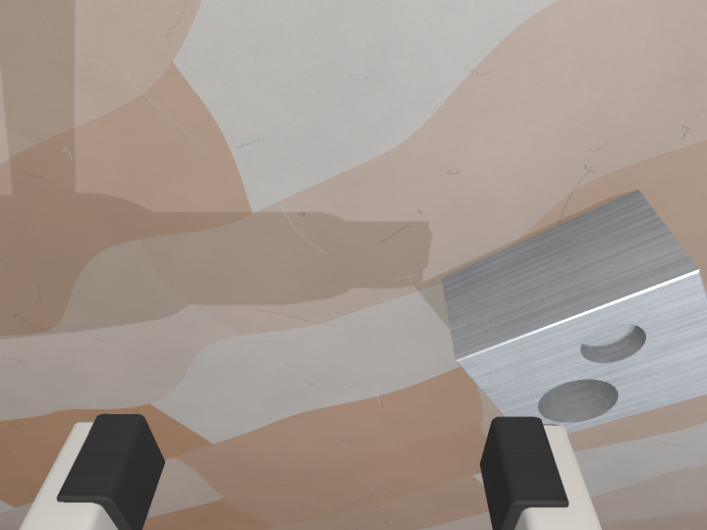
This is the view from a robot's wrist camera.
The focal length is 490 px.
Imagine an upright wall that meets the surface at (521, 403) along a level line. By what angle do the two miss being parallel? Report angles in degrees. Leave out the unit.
90
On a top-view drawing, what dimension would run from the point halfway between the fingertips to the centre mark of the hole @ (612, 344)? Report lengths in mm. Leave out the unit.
86
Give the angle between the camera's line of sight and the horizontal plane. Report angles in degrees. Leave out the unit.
49
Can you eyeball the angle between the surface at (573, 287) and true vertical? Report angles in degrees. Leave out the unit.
0
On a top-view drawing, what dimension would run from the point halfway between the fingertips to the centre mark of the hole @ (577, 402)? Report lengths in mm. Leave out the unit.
94
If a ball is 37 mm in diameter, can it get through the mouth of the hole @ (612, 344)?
No
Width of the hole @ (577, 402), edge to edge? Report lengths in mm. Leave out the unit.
26
